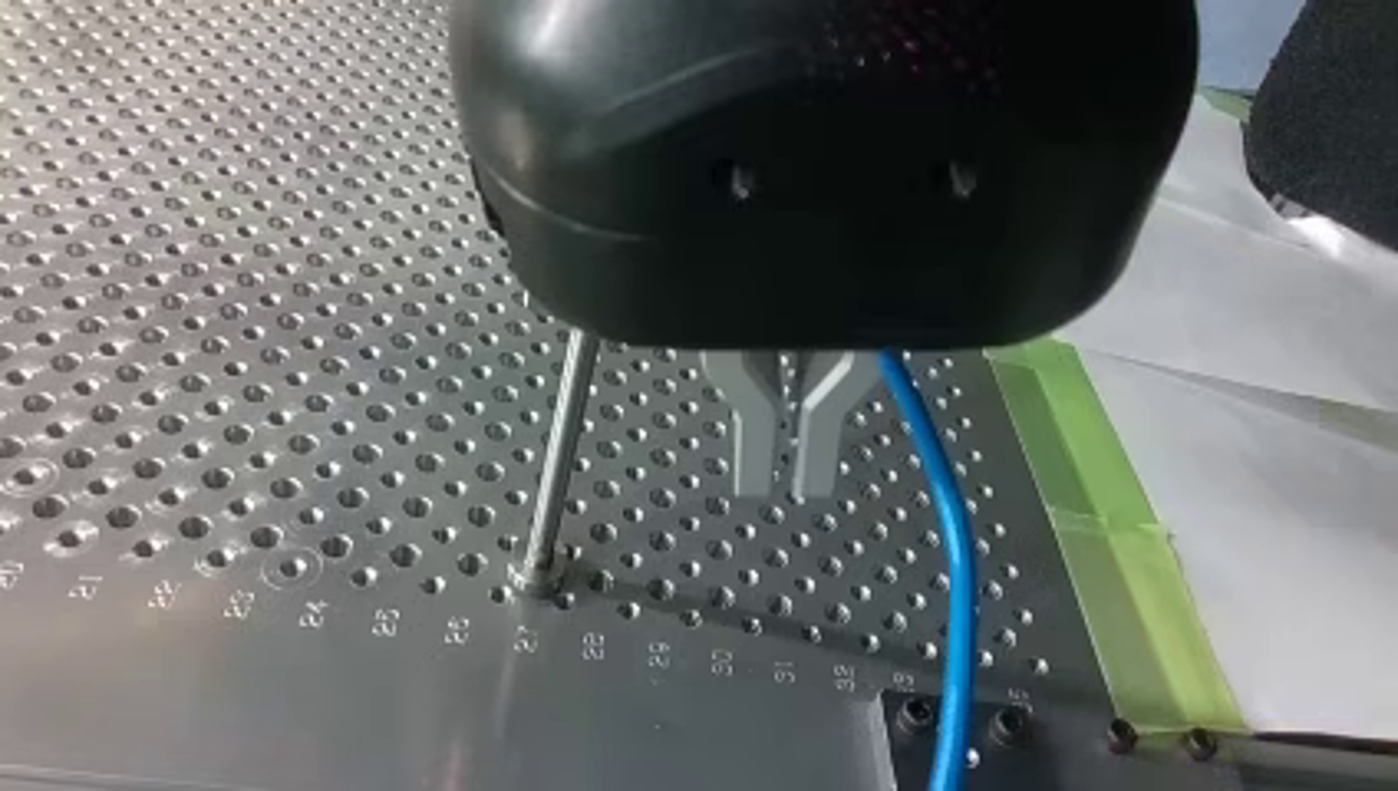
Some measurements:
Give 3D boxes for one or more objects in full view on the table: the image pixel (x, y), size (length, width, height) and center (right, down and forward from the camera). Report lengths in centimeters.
- metal rod: [539, 571]; [1.4, 1.0, 9.5]; [-3.9, 2.3, 28.2] cm

